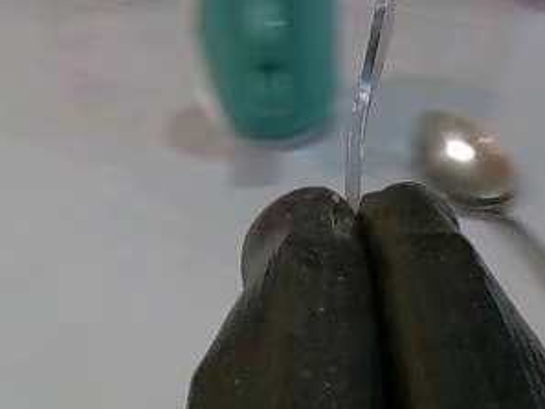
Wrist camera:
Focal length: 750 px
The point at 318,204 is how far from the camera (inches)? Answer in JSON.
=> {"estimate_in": 3.3}
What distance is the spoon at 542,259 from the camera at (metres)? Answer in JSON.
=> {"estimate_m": 0.288}
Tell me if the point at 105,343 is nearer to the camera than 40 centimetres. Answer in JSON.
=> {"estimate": true}
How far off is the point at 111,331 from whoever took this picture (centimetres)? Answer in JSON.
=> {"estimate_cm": 27.8}
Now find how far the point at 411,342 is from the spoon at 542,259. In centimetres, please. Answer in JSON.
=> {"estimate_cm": 24.2}
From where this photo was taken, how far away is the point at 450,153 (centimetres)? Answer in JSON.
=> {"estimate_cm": 32.4}
